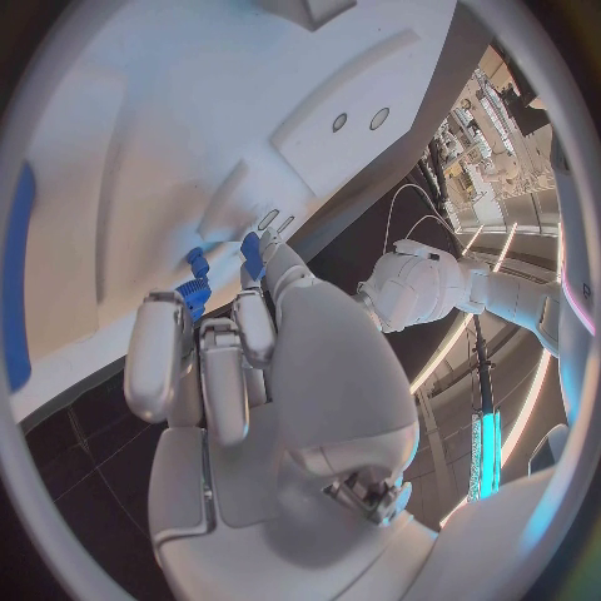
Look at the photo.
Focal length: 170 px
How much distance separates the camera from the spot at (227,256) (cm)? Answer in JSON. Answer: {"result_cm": 16.5}
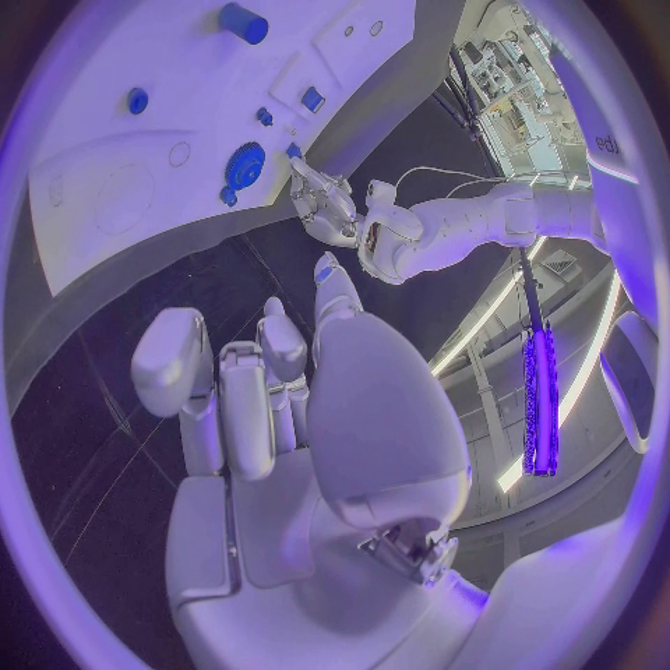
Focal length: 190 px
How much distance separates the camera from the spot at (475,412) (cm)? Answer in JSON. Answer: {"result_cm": 227.9}
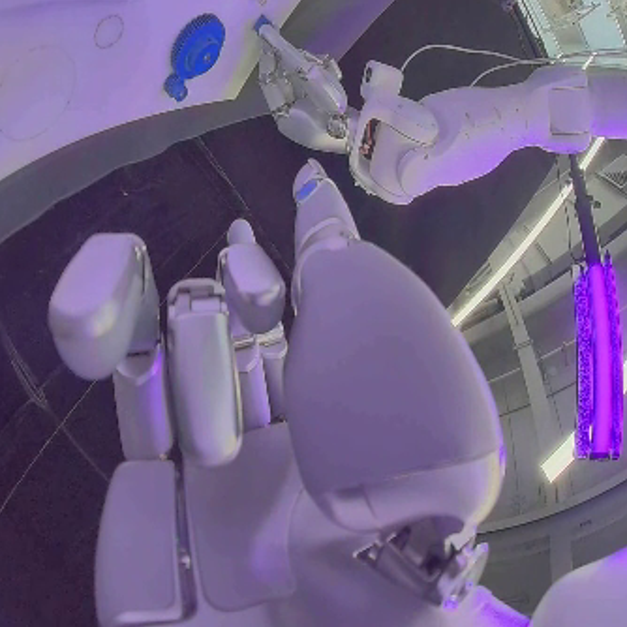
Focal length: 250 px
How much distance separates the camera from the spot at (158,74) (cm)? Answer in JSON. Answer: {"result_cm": 17.1}
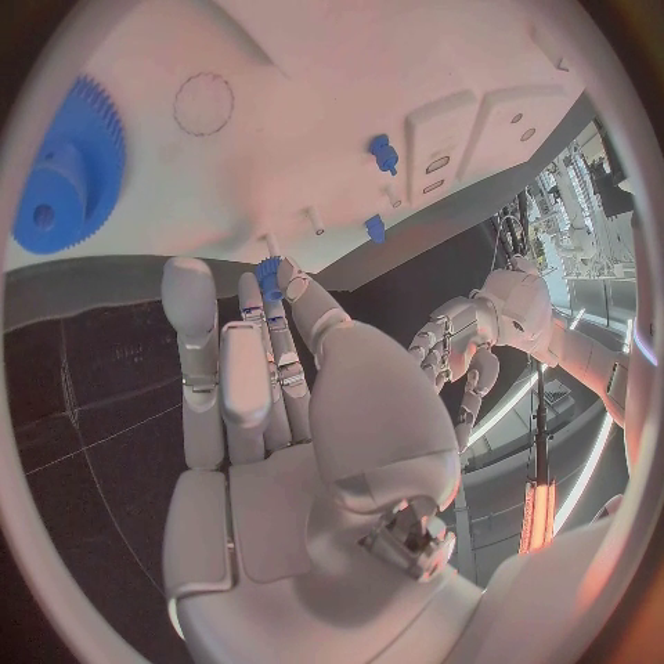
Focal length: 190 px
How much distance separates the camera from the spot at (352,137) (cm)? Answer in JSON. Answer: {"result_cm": 8.7}
